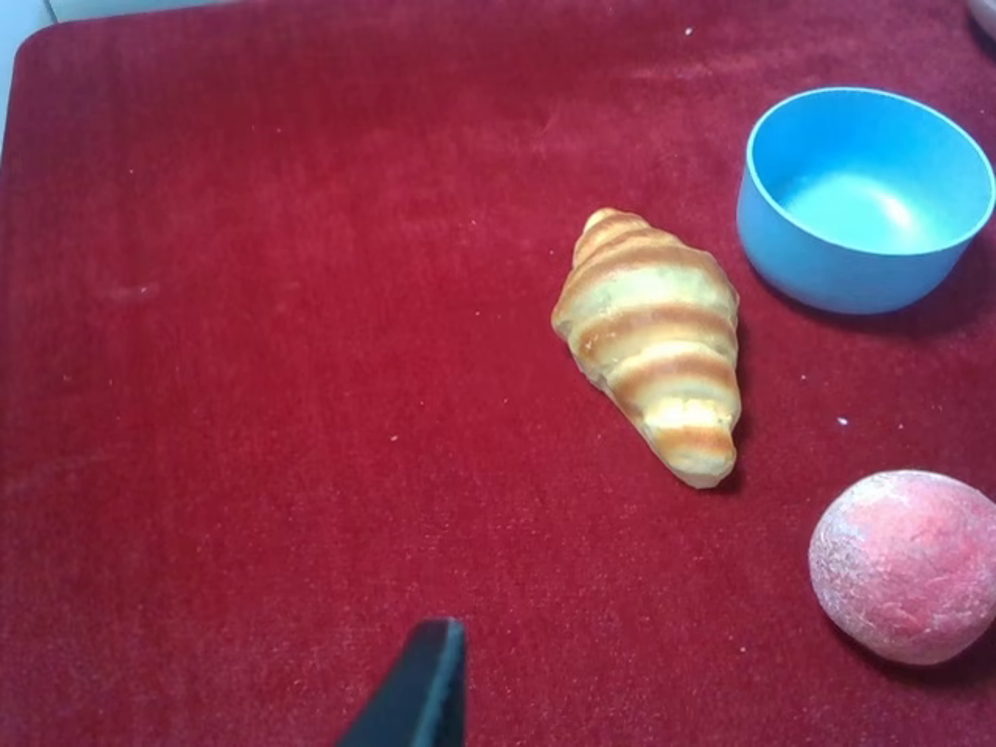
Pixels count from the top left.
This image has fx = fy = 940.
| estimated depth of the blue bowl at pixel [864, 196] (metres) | 0.489 |
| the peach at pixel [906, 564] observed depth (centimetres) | 30.8 |
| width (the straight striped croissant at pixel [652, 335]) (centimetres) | 7.1 |
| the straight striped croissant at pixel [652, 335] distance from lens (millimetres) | 384 |
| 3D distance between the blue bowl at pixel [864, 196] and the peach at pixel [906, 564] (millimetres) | 244 |
